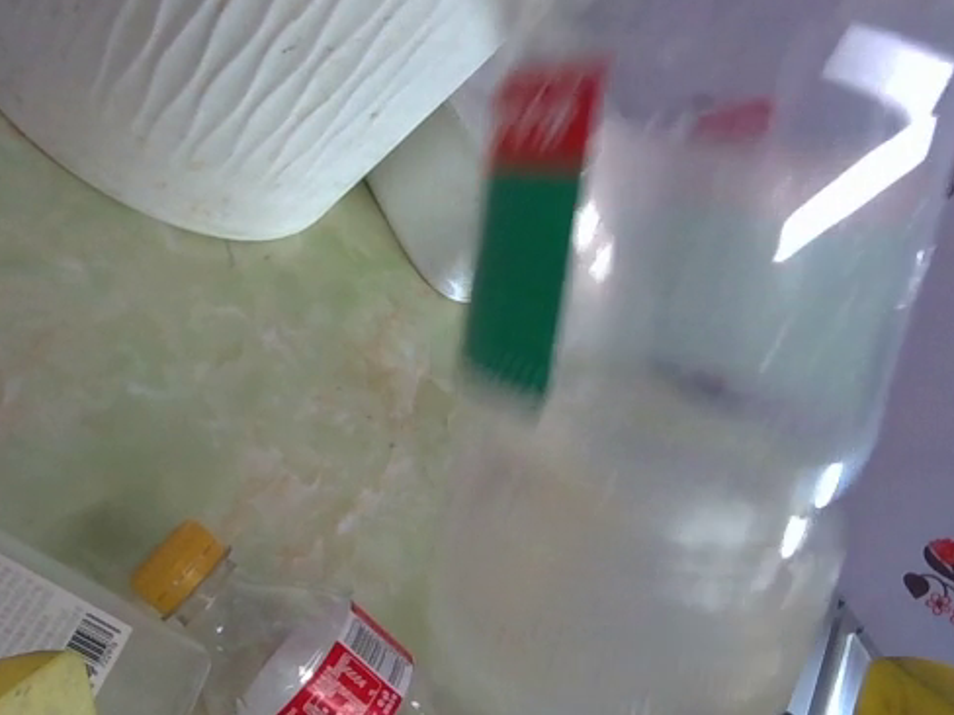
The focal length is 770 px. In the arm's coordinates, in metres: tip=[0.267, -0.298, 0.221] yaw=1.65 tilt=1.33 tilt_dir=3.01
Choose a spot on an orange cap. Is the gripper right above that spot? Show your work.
Orange cap: pixel (186, 557)
Going straight down, the gripper lands: below the picture
Offset right in the picture ≈ 0.012 m
Offset up in the picture ≈ 0.089 m
Picture right, in the arm's axes = (cos(yaw), sin(yaw)) = (cos(1.65), sin(1.65)) = (-0.079, 0.997)
Picture up, in the arm's axes = (-sin(yaw), cos(yaw)) = (-0.997, -0.079)
Move = offset right · picture right + offset up · picture up = 0.012 · (-0.079, 0.997) + 0.089 · (-0.997, -0.079) = (-0.090, 0.005) m
New position = tip + move = (0.267, -0.298) + (-0.090, 0.005) = (0.177, -0.293) m
Length of the move = √((-0.090)² + 0.005²) = 0.090 m
Lined up (within 0.02 m)? 0.090 ≥ 0.02, so no
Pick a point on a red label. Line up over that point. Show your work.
Red label: pixel (339, 714)
Going straight down, the gripper lands: below the picture
Offset right in the picture ≈ 0.070 m
Offset up in the picture ≈ 0.050 m
Picture right, in the arm's axes = (cos(yaw), sin(yaw)) = (cos(1.65), sin(1.65)) = (-0.079, 0.997)
Picture up, in the arm's axes = (-sin(yaw), cos(yaw)) = (-0.997, -0.079)
Move = offset right · picture right + offset up · picture up = 0.070 · (-0.079, 0.997) + 0.050 · (-0.997, -0.079) = (-0.055, 0.066) m
New position = tip + move = (0.267, -0.298) + (-0.055, 0.066) = (0.212, -0.232) m
Length of the move = √((-0.055)² + 0.066²) = 0.086 m
Already lined up (within 0.02 m)? 0.086 ≥ 0.02, so no
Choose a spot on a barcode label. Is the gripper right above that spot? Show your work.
Barcode label: pixel (391, 665)
Going straight down, the gripper lands: below the picture
Offset right in the picture ≈ 0.086 m
Offset up in the picture ≈ 0.069 m
Picture right, in the arm's axes = (cos(yaw), sin(yaw)) = (cos(1.65), sin(1.65)) = (-0.079, 0.997)
Picture up, in the arm's axes = (-sin(yaw), cos(yaw)) = (-0.997, -0.079)
Move = offset right · picture right + offset up · picture up = 0.086 · (-0.079, 0.997) + 0.069 · (-0.997, -0.079) = (-0.076, 0.080) m
New position = tip + move = (0.267, -0.298) + (-0.076, 0.080) = (0.191, -0.218) m
Length of the move = √((-0.076)² + 0.080²) = 0.110 m
Lined up (within 0.02 m)? 0.110 ≥ 0.02, so no
